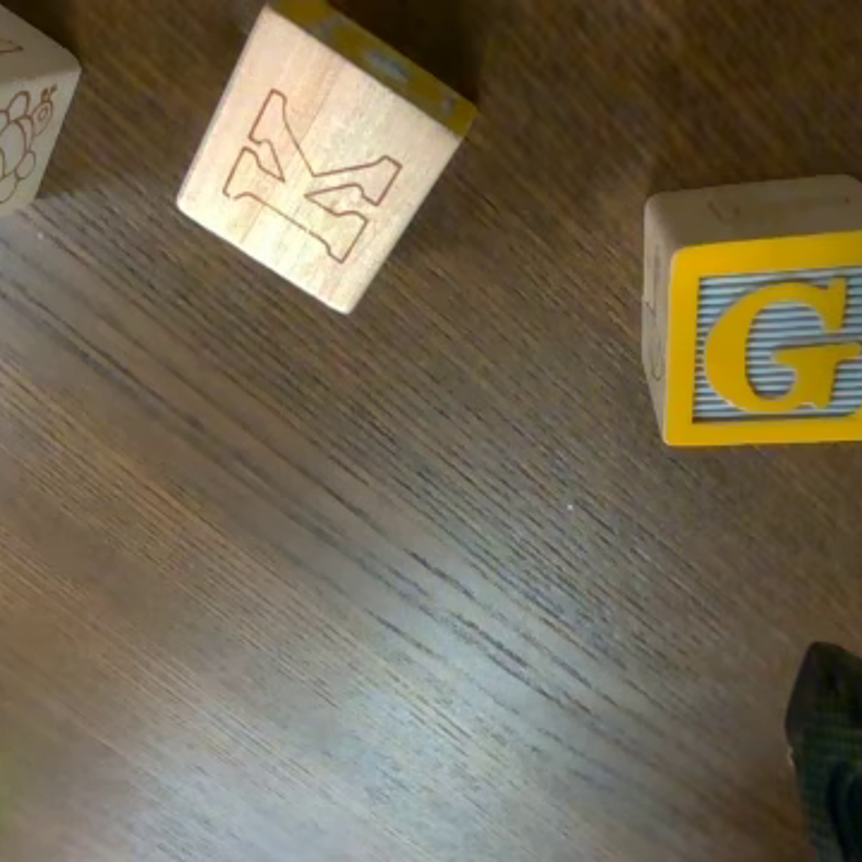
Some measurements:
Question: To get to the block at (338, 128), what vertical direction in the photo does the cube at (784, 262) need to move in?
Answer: Up

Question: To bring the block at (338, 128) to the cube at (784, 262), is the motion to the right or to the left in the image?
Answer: Right

